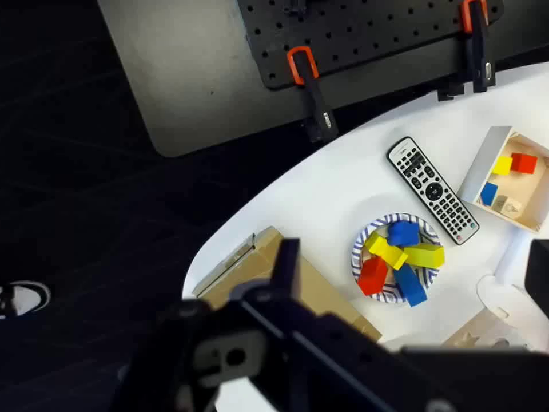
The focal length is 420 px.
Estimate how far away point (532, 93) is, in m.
0.70
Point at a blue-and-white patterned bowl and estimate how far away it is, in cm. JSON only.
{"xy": [392, 296], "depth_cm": 69.3}
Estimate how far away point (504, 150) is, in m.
0.70
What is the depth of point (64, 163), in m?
1.33
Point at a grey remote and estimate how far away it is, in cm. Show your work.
Location: (407, 158)
Opposite edges: (421, 200), (445, 181)
Span in the image = √((445 − 421)² + (200 − 181)²) = 31 px
Physical span ≈ 4.9 cm
Depth = focal length × physical span ÷ span in the image = 420 × 4.9 ÷ 31 = 66.4 cm
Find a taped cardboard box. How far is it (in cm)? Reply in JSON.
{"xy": [247, 266], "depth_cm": 61.5}
